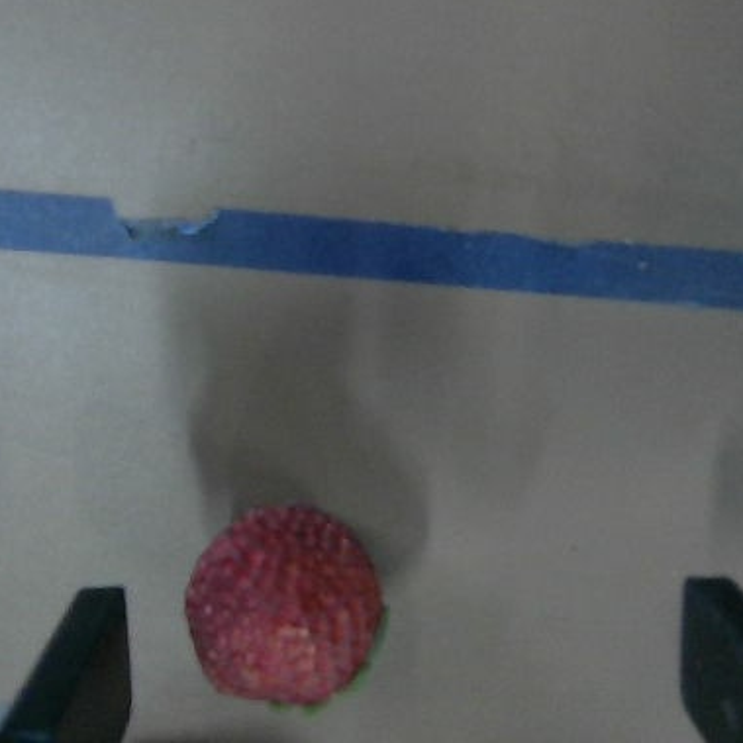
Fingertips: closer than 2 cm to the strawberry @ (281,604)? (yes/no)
No
